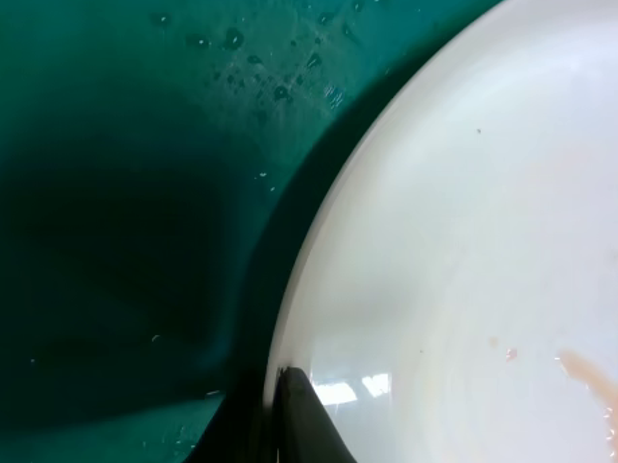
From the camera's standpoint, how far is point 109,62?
82mm

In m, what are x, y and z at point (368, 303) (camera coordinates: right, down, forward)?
(0.013, 0.016, 0.101)

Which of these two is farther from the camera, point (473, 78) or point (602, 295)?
point (602, 295)

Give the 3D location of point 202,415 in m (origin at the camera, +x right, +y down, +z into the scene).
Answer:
(-0.025, 0.043, 0.101)

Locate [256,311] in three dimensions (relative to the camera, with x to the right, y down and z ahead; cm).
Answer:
(-1.2, 1.8, 9.9)

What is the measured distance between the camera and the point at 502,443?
12.0 centimetres

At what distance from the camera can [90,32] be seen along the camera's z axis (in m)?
0.080

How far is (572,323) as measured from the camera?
4.66 inches

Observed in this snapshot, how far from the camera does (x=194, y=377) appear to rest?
99mm

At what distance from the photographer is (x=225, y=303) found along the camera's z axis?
9.7cm

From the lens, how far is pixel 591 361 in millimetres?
123

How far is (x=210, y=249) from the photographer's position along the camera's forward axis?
94 millimetres

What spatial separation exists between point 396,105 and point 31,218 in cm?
7.9

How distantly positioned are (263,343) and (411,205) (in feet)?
0.152

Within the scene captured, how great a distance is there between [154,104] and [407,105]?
0.174 feet

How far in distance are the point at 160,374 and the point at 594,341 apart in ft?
0.367

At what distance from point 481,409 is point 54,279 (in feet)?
0.355

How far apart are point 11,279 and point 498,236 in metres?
0.109

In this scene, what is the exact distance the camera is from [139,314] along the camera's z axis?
0.093 meters

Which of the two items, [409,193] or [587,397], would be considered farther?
[587,397]

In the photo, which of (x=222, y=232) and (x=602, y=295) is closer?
(x=222, y=232)
